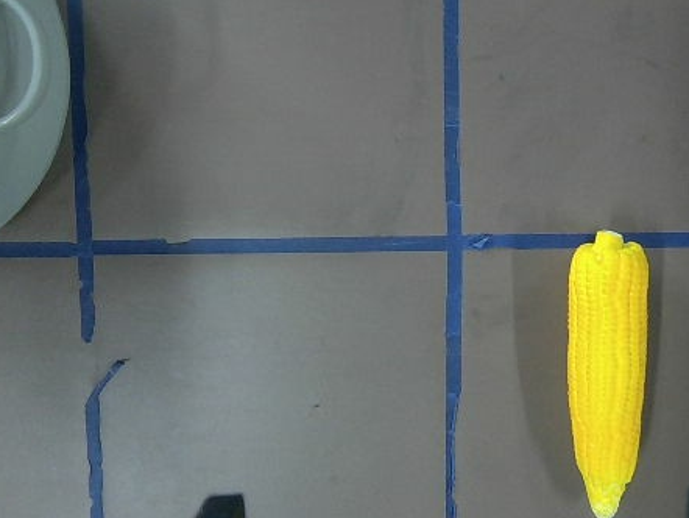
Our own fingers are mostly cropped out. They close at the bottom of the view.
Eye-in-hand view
The axial distance from the jaws to the corn at (608,276) is 10.8 in.
The lateral shift required before the jaws line up with the corn at (608,276) is 4.1 in to the right.
